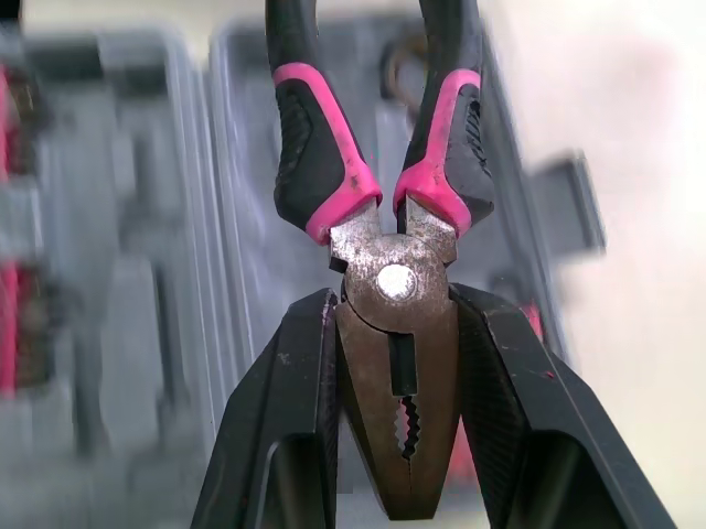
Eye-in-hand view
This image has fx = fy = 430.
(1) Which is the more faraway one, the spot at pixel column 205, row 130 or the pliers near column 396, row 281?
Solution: spot at pixel column 205, row 130
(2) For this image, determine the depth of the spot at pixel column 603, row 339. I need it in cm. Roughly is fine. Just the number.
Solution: 18
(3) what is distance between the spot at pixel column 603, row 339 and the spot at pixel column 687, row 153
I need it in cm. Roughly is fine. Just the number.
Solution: 10
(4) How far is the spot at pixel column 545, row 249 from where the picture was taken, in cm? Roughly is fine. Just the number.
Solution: 17
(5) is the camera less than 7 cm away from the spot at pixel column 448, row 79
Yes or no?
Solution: no
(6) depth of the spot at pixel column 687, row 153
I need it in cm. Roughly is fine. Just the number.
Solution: 20
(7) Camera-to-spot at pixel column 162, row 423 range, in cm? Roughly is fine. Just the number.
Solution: 15
